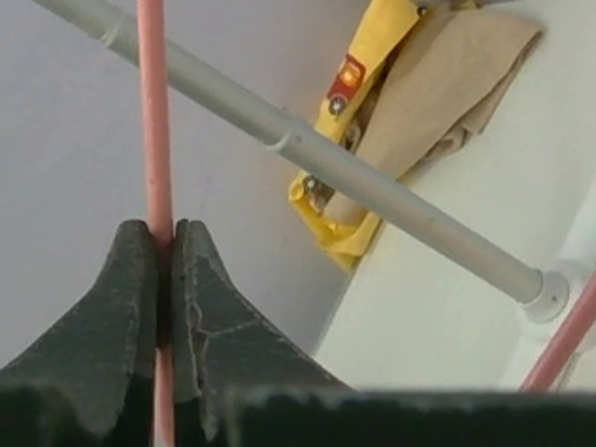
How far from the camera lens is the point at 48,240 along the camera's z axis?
0.774 meters

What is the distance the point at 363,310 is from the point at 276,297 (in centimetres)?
13.2

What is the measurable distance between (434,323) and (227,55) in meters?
0.334

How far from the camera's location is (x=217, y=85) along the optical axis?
17.95 inches

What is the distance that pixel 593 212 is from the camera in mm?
600

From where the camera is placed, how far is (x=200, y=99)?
456mm

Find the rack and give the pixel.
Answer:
(182, 61)

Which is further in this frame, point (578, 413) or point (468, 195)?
point (468, 195)

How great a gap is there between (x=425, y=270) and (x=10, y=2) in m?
0.452

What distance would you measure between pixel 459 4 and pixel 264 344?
2.716ft

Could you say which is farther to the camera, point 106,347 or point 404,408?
point 106,347

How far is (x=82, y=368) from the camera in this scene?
0.080 metres

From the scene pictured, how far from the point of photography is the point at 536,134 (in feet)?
2.326

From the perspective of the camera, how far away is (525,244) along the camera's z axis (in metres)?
0.666

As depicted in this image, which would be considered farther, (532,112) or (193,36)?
(193,36)

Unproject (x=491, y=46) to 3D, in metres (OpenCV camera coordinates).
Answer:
(0.176, -0.166, 0.778)

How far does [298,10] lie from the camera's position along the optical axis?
0.855m

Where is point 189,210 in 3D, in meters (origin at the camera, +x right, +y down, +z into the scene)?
(-0.114, -0.014, 0.840)
